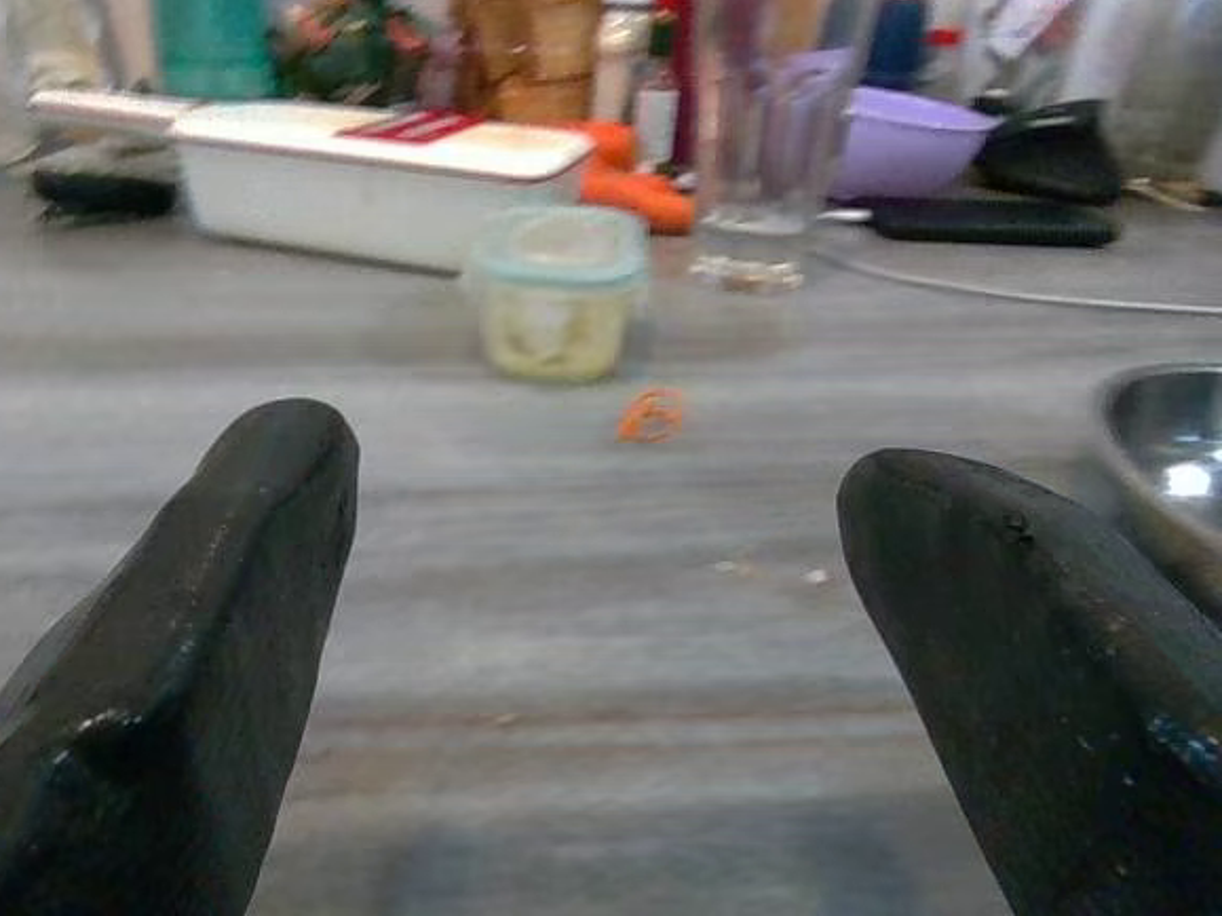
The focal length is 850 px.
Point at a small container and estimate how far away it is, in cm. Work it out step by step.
Pixel: (558, 273)
Edge pixels: (475, 294), (638, 294)
Apparent size = 638 − 475 = 163 px
Real size ≈ 5.8 cm
Distance = focal length × real size ÷ apparent size = 850 × 5.8 ÷ 163 = 30.2 cm
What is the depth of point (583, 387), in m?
0.31
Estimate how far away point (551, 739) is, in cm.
16.8
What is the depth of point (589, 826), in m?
0.15
